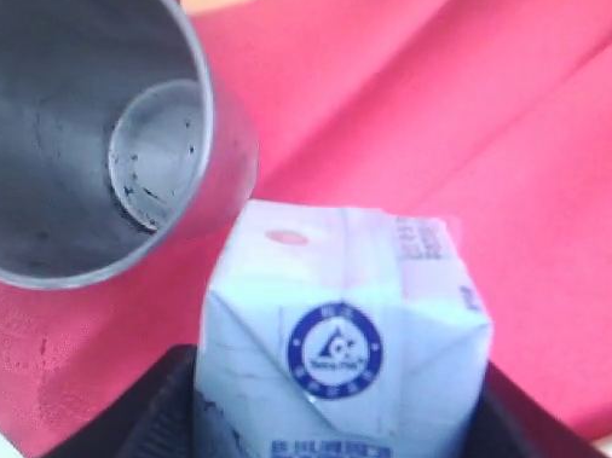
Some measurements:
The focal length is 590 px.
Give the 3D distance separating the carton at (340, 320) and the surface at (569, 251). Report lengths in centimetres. 13.4 centimeters
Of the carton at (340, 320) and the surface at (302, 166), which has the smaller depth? the carton at (340, 320)
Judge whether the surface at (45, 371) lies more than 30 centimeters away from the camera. no
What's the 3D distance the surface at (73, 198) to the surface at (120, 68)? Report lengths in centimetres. 4.5 centimeters
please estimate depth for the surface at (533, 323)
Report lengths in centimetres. 19.5 centimeters
